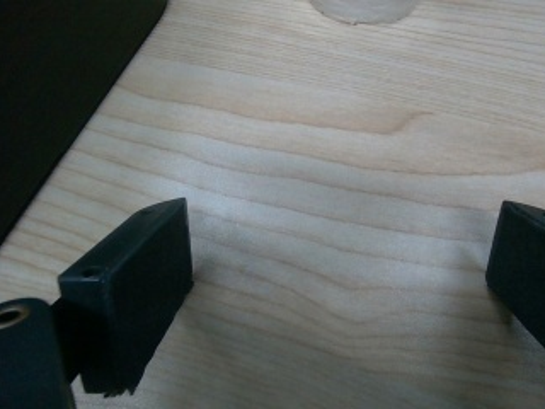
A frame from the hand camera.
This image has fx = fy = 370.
### Compare the depth of the surface at (223, 385) and the surface at (162, 128). Which is farther? Use a full sentence.
From the camera's viewpoint, the farther of the surface at (223, 385) and the surface at (162, 128) is the surface at (162, 128).

### What is the distance between the camera and the surface at (225, 43)? Use a full sentence.
The estimated depth of the surface at (225, 43) from the camera is 5.7 in.

### I want to know how far the surface at (390, 125) is from the camera. Use a full sentence.
In camera coordinates, the surface at (390, 125) has a depth of 4.7 in.

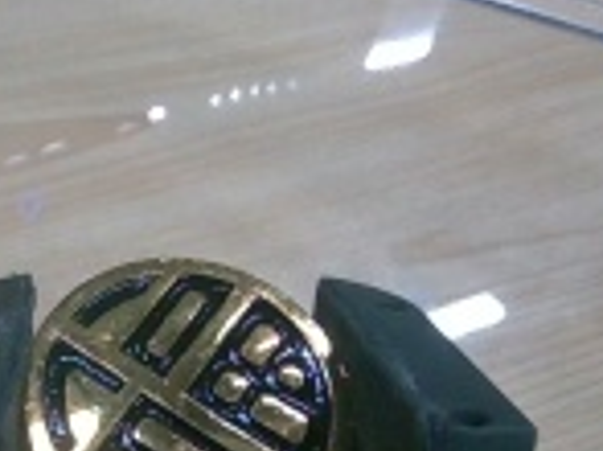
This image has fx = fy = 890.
### Compare the depth of the surface at (260, 166) and the surface at (399, 75). Which is farther? Use a full sentence.
From the camera's viewpoint, the farther of the surface at (260, 166) and the surface at (399, 75) is the surface at (399, 75).

### What is the distance between the camera and the surface at (322, 403)? Use a full sentence.
The estimated depth of the surface at (322, 403) from the camera is 3.7 in.

### I want to know how far the surface at (194, 202) is from the camera. Use a full sentence.
In camera coordinates, the surface at (194, 202) has a depth of 8.1 in.

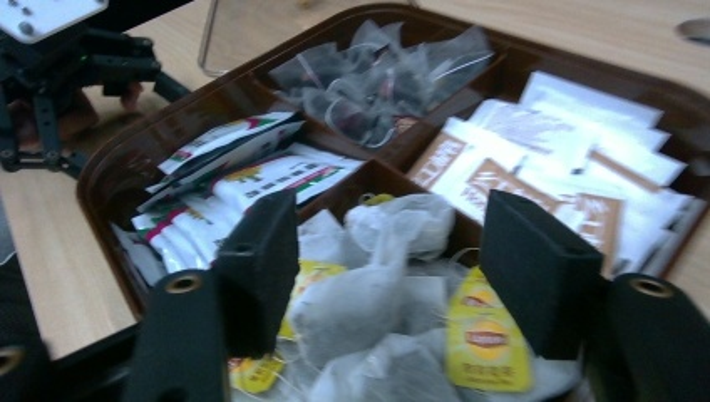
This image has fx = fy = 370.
### Compare the depth of the surface at (374, 134) and the surface at (226, 226). Which is farther? Use a full sentence.
From the camera's viewpoint, the farther of the surface at (374, 134) and the surface at (226, 226) is the surface at (374, 134).

### What is the distance between the camera and the surface at (541, 164)? Use a full sentence.
The estimated depth of the surface at (541, 164) from the camera is 7.6 in.

### I want to know how far the surface at (454, 191) is from the camera. Use a full sentence.
In camera coordinates, the surface at (454, 191) has a depth of 7.6 in.

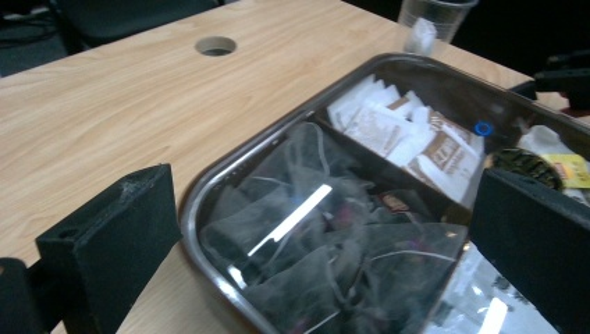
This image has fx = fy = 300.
### Compare the depth of the surface at (103, 177) and the surface at (138, 311). Which is farther? Use a full sentence.
From the camera's viewpoint, the farther of the surface at (103, 177) and the surface at (138, 311) is the surface at (103, 177).

### What is the distance between the camera and the surface at (515, 263)? Use a full sentence.
The estimated depth of the surface at (515, 263) from the camera is 3.0 in.

### I want to know how far the surface at (354, 34) is from the camera. Use a full sentence.
In camera coordinates, the surface at (354, 34) has a depth of 16.5 in.

